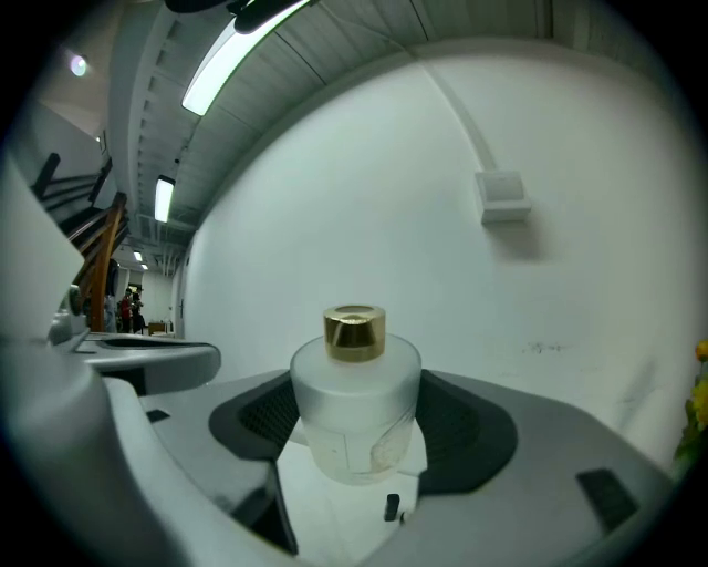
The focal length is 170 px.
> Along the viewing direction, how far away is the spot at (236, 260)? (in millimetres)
758 millimetres
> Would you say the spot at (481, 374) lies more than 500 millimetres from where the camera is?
nope
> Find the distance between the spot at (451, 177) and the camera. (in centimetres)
29.6 centimetres
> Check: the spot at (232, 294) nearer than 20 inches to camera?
nope
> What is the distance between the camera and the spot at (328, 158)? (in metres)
0.496 metres
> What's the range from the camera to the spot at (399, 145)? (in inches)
14.4 inches
